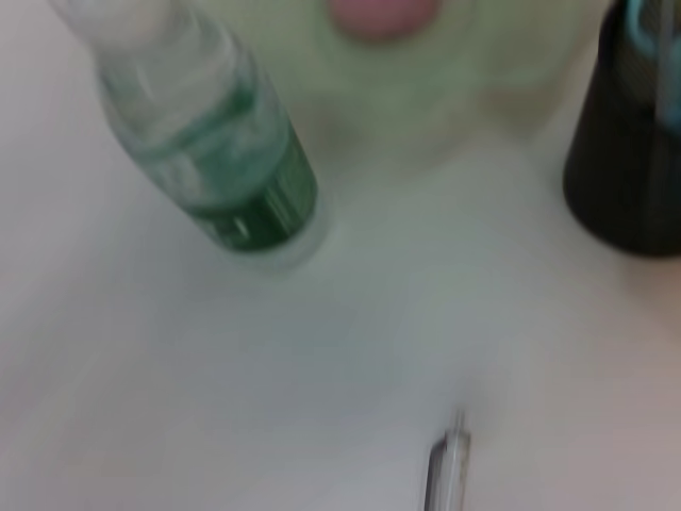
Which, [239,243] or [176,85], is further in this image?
[239,243]

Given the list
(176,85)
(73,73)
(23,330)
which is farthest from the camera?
(73,73)

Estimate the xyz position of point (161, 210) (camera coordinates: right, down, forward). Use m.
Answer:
(-0.100, -0.025, 0.345)

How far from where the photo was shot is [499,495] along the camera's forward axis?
0.869 ft

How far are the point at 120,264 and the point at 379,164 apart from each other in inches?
5.66

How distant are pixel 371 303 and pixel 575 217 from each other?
0.340 feet

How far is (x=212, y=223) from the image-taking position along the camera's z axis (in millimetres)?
261

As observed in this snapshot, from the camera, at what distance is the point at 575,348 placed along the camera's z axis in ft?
0.925

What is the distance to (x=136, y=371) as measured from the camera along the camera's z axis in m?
0.312

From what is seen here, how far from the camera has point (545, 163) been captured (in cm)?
31.7

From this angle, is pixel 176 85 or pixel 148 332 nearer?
pixel 176 85

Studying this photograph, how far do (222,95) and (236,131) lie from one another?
0.014 meters

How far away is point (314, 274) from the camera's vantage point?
0.316 metres

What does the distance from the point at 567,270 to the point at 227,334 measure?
6.39 inches

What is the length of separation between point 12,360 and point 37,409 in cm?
3.1

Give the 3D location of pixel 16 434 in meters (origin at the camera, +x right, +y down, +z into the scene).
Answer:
(-0.158, 0.085, 0.311)

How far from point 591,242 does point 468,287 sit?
60 millimetres

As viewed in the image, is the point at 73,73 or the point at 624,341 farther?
the point at 73,73

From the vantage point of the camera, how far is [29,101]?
39.2 cm

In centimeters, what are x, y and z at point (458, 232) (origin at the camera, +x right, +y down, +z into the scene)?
(5.3, -1.2, 31.1)

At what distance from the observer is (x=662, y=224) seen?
0.261 meters

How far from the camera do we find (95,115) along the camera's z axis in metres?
0.378

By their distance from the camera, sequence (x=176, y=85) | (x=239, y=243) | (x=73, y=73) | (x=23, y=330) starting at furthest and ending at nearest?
1. (x=73, y=73)
2. (x=23, y=330)
3. (x=239, y=243)
4. (x=176, y=85)
